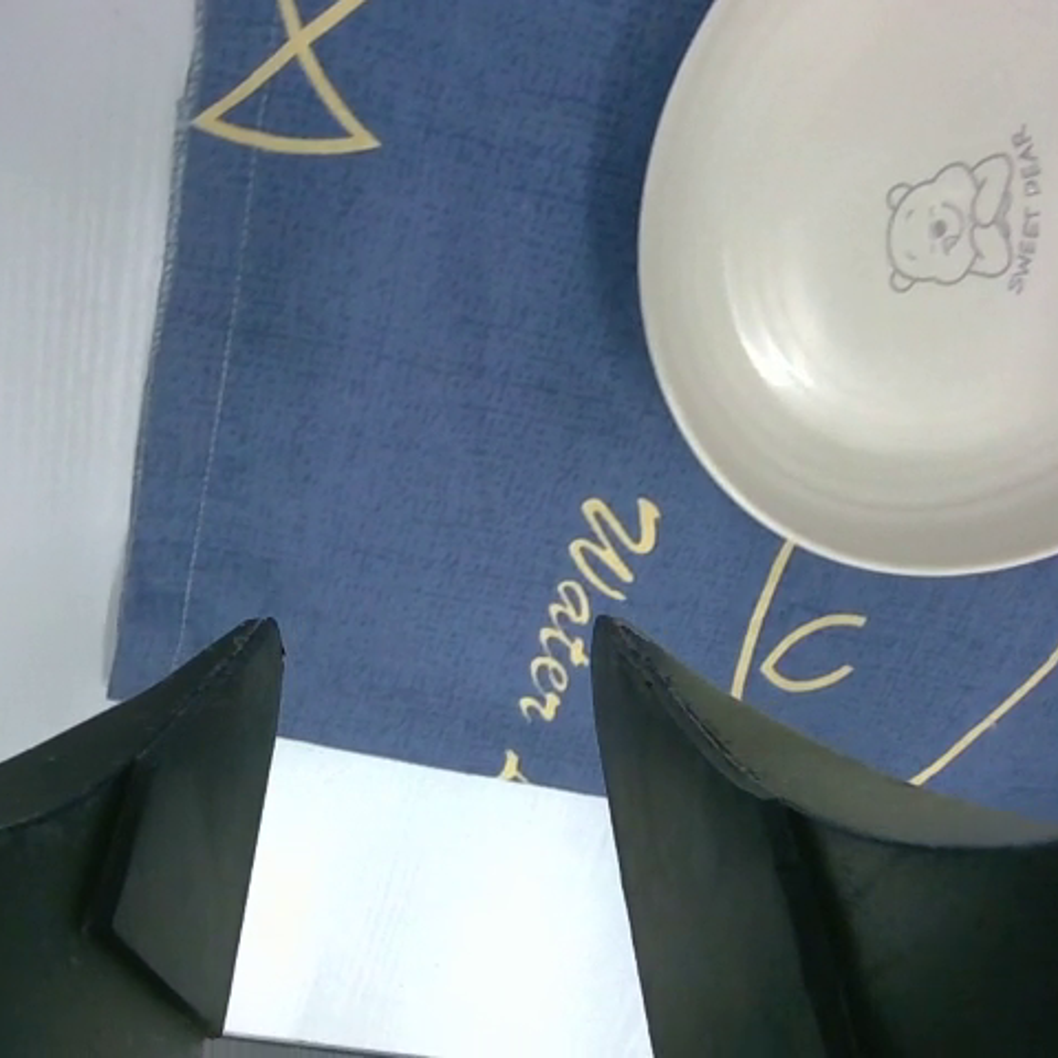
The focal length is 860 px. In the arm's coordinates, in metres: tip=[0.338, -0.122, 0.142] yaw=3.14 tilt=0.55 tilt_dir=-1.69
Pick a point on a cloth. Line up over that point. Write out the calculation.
Cloth: at (413, 452)
Going straight down, the gripper lands at: (409, 466)
Offset right in the picture: about 0.001 m
Offset up in the picture: about 0.004 m
Picture right, in the arm's axes = (cos(yaw), sin(yaw)) = (cos(3.14), sin(3.14)) = (-1.000, 0.002)
Picture up, in the arm's axes = (-sin(yaw), cos(yaw)) = (-0.002, -1.000)
Move = offset right * picture right + offset up * picture up = 0.001 * (-1.000, 0.002) + 0.004 * (-0.002, -1.000) = (-0.001, -0.004) m
New position = tip + move = (0.338, -0.122) + (-0.001, -0.004) = (0.337, -0.126) m
Length of the move = sqrt((-0.001)^2 + (-0.004)^2) = 0.004 m
Lined up before moving (within 0.02 m)? 0.004 < 0.02, so yes
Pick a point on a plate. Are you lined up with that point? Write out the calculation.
Plate: at (880, 241)
Going straight down, the gripper lands at: (409, 466)
Offset right in the picture: about 0.135 m
Offset up in the picture: about 0.064 m
Picture right, in the arm's axes = (cos(yaw), sin(yaw)) = (cos(3.14), sin(3.14)) = (-1.000, 0.002)
Picture up, in the arm's axes = (-sin(yaw), cos(yaw)) = (-0.002, -1.000)
Move = offset right * picture right + offset up * picture up = 0.135 * (-1.000, 0.002) + 0.064 * (-0.002, -1.000) = (-0.135, -0.064) m
New position = tip + move = (0.338, -0.122) + (-0.135, -0.064) = (0.203, -0.186) m
Length of the move = sqrt((-0.135)^2 + (-0.064)^2) = 0.149 m
Lined up (within 0.02 m)? 0.149 >= 0.02, so no
